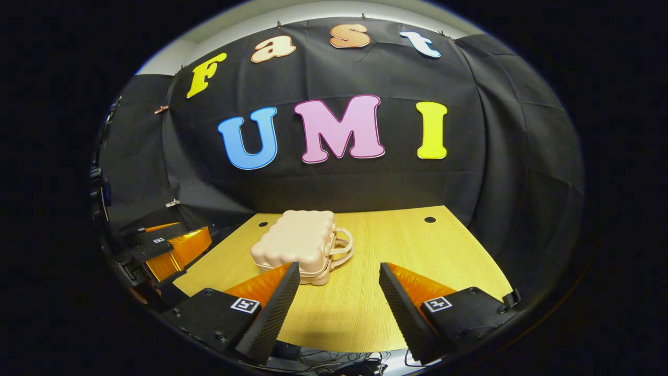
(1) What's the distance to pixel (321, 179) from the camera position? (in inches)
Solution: 29.9
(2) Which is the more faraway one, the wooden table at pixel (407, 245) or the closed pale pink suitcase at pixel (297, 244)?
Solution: wooden table
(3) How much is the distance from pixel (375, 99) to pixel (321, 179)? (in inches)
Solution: 18.6
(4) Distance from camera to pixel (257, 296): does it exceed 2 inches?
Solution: Yes.
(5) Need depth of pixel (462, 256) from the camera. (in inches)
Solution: 16.3
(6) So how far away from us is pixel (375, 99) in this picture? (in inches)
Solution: 22.6
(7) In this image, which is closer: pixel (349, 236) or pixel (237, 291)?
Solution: pixel (237, 291)
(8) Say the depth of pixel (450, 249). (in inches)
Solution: 18.4
